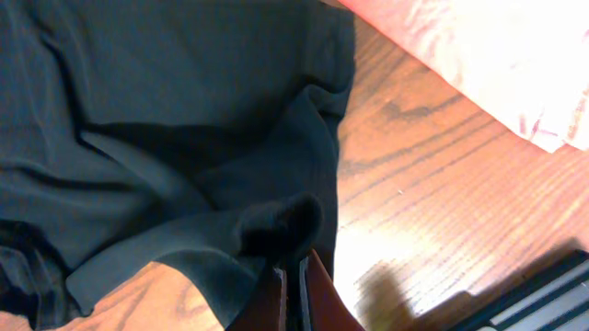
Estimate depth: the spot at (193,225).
30.7 centimetres
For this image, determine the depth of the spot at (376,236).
29.2 centimetres
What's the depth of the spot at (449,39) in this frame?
27.8 centimetres
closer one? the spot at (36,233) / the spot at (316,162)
the spot at (316,162)
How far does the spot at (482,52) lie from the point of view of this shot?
27.3 centimetres
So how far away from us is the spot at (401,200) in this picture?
28.8 centimetres
